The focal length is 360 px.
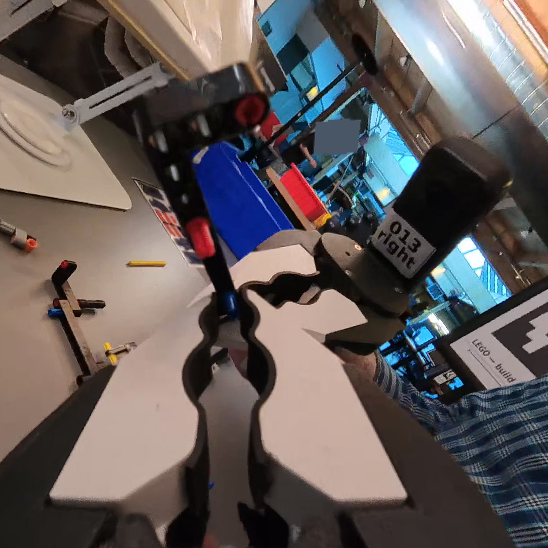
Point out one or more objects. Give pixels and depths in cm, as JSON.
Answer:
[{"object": "yellow axle", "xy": [146, 263], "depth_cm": 39.6}, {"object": "black sub-assembly", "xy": [71, 321], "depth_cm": 24.0}]

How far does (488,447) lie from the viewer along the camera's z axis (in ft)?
0.856

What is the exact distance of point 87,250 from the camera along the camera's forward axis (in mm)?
325

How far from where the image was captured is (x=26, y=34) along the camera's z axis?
0.462 meters

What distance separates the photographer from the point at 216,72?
0.235 feet

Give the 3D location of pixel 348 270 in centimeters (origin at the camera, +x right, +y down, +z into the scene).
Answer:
(4.4, 0.0, 23.2)

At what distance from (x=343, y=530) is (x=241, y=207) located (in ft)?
2.188

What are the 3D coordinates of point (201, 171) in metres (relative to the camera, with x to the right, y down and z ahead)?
(-0.144, -0.186, 0.702)

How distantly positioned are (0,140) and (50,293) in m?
0.165

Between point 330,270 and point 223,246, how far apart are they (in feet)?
1.615

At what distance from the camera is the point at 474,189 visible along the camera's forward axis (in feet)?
0.676

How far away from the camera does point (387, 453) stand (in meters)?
0.069

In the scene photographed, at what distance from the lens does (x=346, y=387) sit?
0.284 ft

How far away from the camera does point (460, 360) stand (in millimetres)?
725

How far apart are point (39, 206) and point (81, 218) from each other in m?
0.048
